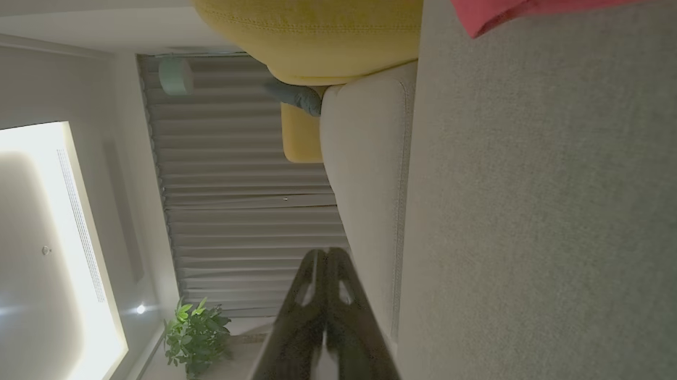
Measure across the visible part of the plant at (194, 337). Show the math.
True size ~ 73.4 cm
Opposite edges: (169, 363), (221, 311)
Apparent size = sqrt((221 - 169)**2 + (363 - 311)**2) = 74 px
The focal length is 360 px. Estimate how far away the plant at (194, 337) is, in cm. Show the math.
Depth = focal length * true size / apparent size = 360 * 73.4 / 74 = 357.1 cm
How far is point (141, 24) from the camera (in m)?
1.938
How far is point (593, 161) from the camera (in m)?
0.142
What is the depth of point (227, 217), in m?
4.020
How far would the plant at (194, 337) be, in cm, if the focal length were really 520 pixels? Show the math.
Depth = focal length * true size / apparent size = 520 * 73.4 / 74 = 515.8 cm
